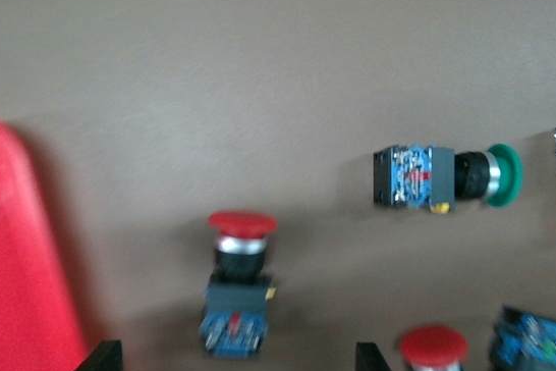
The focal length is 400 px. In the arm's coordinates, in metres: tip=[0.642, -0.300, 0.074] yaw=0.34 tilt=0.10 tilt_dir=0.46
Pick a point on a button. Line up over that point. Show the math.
Button: at (239, 283)
Where the gripper would land: (236, 305)
Offset right in the picture ≈ 0.003 m
Offset up in the picture ≈ 0.011 m
Picture right, in the arm's axes = (cos(yaw), sin(yaw)) = (cos(0.34), sin(0.34)) = (0.943, 0.333)
Picture up, in the arm's axes = (-sin(yaw), cos(yaw)) = (-0.333, 0.943)
Move = offset right · picture right + offset up · picture up = 0.003 · (0.943, 0.333) + 0.011 · (-0.333, 0.943) = (-0.001, 0.011) m
Target = tip + move = (0.642, -0.300) + (-0.001, 0.011) = (0.641, -0.289) m
Length of the move = √((-0.001)² + 0.011²) = 0.011 m
Lined up to begin with (within 0.02 m)? 0.011 < 0.02, so yes
